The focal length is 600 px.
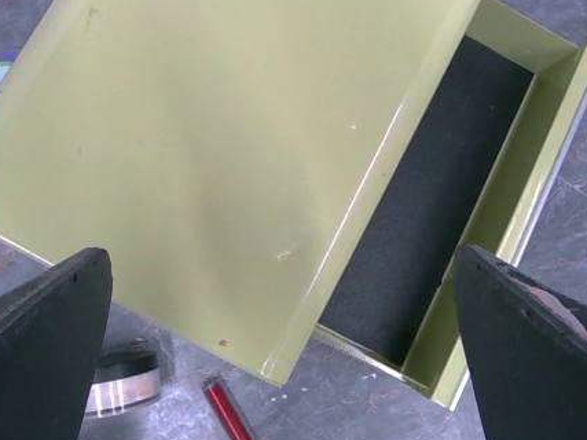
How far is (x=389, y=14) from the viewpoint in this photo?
0.781ft

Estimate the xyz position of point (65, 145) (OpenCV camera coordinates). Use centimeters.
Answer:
(-8.2, -2.7, 21.0)

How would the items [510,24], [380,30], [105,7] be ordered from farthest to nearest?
1. [510,24]
2. [380,30]
3. [105,7]

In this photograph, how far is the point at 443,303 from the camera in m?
0.39

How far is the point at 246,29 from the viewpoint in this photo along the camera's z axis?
0.23 metres

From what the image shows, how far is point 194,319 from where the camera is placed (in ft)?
0.71

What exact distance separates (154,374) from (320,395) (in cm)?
11.2

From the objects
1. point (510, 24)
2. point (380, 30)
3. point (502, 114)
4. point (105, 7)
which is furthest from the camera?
point (502, 114)

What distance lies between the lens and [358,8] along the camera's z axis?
235 millimetres

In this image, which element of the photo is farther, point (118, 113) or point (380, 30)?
point (380, 30)

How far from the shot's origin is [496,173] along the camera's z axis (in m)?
0.41

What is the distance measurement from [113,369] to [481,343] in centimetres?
26.0

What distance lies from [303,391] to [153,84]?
0.25 m

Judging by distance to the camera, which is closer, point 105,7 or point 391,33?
point 105,7

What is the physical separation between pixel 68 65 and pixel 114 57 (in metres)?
0.02

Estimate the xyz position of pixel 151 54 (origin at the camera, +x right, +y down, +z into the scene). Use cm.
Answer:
(-5.3, -6.2, 21.7)

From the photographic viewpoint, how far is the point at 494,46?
0.41 meters

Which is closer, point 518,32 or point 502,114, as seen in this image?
point 518,32

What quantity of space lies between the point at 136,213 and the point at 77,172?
26mm

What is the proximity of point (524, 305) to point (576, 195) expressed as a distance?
35.8cm

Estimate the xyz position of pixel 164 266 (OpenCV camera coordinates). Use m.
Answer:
(-0.047, 0.016, 0.216)

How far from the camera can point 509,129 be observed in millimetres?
417

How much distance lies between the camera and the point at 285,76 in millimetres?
228
